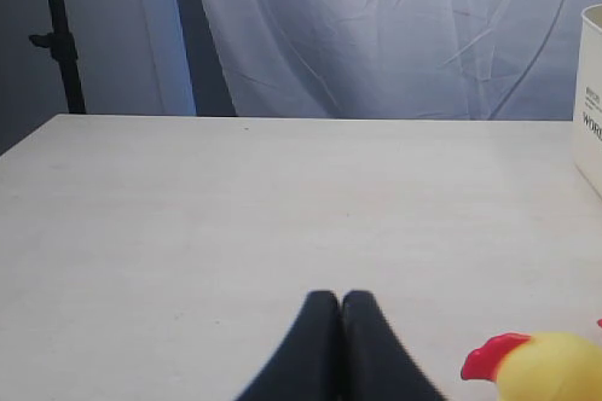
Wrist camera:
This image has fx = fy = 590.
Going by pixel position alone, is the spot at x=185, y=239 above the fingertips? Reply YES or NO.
YES

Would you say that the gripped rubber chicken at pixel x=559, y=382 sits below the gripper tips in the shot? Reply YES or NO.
YES

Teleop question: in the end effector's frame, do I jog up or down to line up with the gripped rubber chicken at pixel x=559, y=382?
down

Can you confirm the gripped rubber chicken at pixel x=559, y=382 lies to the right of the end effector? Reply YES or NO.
YES

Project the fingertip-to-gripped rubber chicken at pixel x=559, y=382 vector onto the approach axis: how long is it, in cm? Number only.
13.9

